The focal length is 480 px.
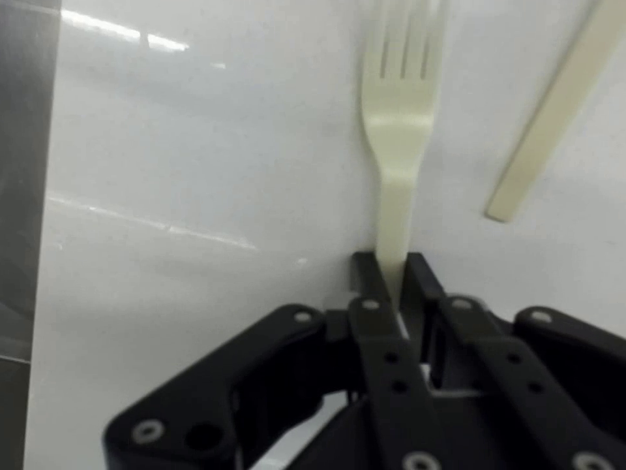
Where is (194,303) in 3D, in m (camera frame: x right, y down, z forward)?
(-0.044, 0.025, 0.175)

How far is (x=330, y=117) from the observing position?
154mm

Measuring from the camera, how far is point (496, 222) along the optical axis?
0.17 meters

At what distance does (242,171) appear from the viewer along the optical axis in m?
0.16

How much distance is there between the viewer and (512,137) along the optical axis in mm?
159

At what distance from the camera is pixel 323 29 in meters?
0.14

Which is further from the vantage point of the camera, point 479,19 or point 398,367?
point 479,19

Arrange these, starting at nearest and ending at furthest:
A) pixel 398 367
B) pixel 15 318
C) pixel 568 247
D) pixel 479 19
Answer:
pixel 398 367 < pixel 479 19 < pixel 568 247 < pixel 15 318

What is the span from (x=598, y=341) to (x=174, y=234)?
12.9 centimetres

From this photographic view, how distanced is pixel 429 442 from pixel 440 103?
11.1cm

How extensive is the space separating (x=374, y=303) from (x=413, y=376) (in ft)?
0.12

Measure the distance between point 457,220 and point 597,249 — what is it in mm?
53

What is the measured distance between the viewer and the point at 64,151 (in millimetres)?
155

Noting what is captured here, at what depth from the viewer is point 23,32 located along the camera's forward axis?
294mm

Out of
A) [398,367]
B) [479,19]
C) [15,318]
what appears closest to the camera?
[398,367]

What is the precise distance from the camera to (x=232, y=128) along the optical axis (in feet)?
0.51

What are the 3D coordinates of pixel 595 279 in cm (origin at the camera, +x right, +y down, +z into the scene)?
(10.3, 1.6, 17.8)

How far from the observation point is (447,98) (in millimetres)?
153

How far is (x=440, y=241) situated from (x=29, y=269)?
0.30 metres

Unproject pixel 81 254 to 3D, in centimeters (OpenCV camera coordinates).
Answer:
(-8.2, 0.7, 16.8)

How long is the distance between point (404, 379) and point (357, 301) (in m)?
0.04

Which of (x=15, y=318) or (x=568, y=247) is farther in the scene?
(x=15, y=318)

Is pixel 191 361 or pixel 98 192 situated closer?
pixel 98 192
